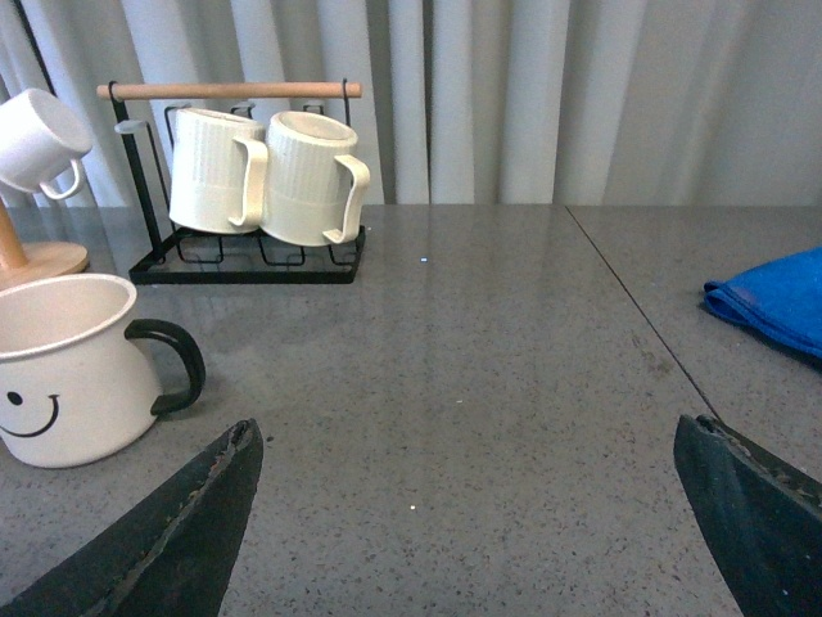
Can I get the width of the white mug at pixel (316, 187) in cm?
9 centimetres or so.

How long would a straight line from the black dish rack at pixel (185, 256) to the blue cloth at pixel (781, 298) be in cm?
They're about 58 centimetres apart.

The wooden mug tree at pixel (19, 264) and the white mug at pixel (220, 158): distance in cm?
About 28 centimetres, straight-line.

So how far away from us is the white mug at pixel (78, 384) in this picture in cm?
27 centimetres, roughly.

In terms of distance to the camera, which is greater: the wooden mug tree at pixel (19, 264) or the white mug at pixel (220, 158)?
The wooden mug tree, I'd say.

